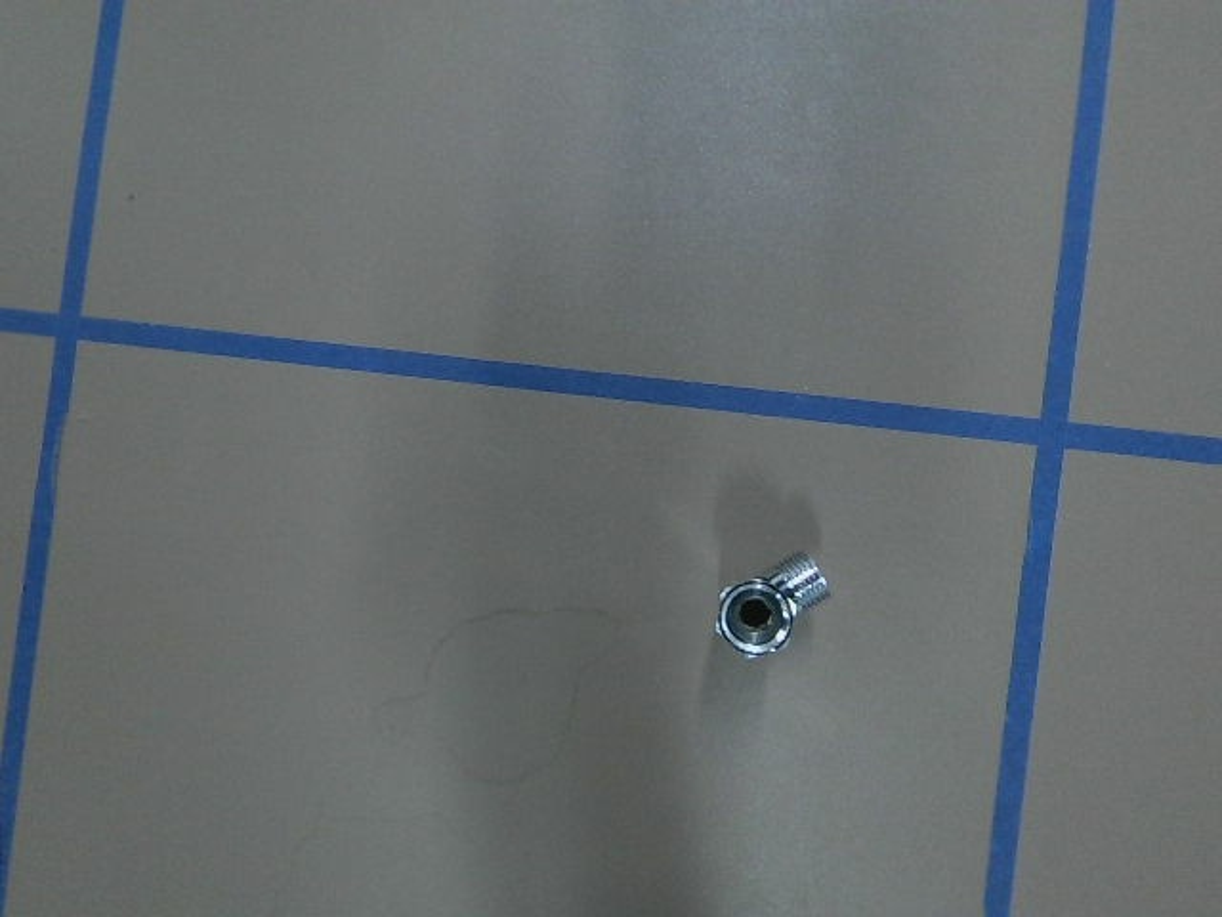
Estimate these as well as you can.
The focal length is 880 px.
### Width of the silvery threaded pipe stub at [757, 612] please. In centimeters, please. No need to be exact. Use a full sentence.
The silvery threaded pipe stub at [757, 612] measures 2 cm across.

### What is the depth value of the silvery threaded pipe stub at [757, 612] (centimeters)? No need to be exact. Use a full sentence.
In this image, the depth of the silvery threaded pipe stub at [757, 612] is roughly 30 cm.

